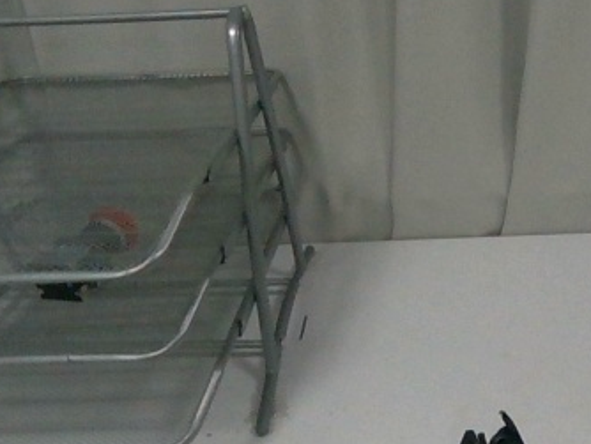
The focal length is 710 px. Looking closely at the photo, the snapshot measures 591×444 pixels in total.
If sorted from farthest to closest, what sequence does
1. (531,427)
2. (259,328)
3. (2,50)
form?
(2,50)
(259,328)
(531,427)

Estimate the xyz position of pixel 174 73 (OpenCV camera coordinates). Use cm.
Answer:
(-10.3, -12.9, 65.3)

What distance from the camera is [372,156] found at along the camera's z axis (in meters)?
0.677

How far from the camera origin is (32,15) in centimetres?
65.3

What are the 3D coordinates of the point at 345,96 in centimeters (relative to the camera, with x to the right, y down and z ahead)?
(4.7, -11.3, 65.2)

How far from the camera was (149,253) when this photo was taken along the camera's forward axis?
0.400m

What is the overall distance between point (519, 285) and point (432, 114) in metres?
0.177

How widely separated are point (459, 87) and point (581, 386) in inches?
11.38

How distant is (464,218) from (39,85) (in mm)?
412

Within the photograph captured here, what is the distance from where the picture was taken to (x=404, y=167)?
0.675m

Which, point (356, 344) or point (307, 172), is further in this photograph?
point (307, 172)

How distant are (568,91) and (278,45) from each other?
0.865 ft

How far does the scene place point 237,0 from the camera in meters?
0.627

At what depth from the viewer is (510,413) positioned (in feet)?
1.567

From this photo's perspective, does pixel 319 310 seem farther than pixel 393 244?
No

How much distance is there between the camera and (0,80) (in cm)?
68.3

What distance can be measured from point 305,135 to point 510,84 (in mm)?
195

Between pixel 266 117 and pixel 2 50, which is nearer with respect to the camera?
pixel 266 117

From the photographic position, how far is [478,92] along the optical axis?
0.637 m

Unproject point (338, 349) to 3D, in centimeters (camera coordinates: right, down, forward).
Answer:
(3.5, 10.3, 56.7)

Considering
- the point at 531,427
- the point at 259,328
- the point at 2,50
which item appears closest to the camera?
the point at 531,427

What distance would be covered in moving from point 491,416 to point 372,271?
22.8 cm

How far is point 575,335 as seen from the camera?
0.551 m
